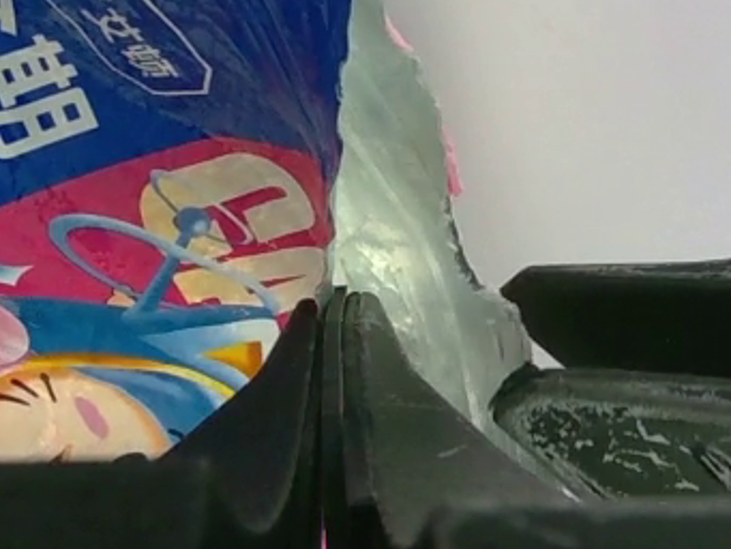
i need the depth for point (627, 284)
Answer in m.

That's 0.20 meters.

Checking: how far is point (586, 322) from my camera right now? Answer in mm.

Approximately 202 millimeters.

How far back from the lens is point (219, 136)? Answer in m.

Depth: 0.16 meters.

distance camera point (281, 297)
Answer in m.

0.18 meters from the camera.

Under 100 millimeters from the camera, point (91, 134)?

No

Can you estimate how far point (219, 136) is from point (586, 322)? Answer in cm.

Around 9 centimeters.

